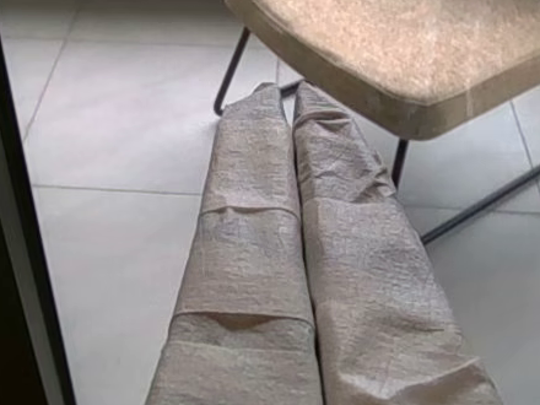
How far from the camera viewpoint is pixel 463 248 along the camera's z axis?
5.171 feet

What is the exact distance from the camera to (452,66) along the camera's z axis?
4.482ft

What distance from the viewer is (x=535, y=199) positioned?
5.471 ft

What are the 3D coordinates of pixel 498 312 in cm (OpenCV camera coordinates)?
(40.9, 19.9, 147.5)

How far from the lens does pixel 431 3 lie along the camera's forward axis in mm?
1532

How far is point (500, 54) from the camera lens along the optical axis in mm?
1391

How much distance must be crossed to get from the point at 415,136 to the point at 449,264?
1.116 ft

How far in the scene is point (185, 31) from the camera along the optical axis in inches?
80.17

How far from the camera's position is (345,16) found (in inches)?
58.66

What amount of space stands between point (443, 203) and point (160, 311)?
61.7cm

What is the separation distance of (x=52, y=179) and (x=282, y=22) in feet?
1.968

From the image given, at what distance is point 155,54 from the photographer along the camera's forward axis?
1.974 metres

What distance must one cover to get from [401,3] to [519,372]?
0.699 m

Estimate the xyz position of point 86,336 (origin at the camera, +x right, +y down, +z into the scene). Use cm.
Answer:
(-32.6, 24.2, 142.4)

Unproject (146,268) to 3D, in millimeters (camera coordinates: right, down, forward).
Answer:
(-236, 129, 1533)

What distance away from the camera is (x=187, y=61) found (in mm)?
1955
